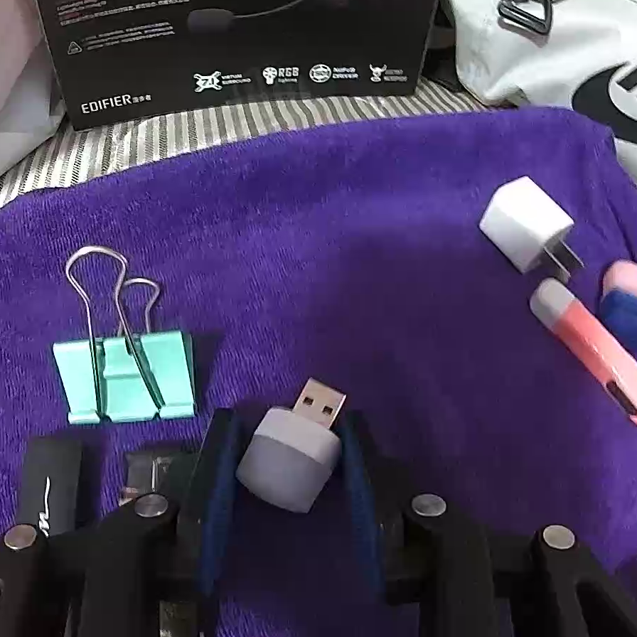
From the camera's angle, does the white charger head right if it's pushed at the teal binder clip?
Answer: No
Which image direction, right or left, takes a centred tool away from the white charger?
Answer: Left
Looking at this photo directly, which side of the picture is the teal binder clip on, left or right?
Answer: Left
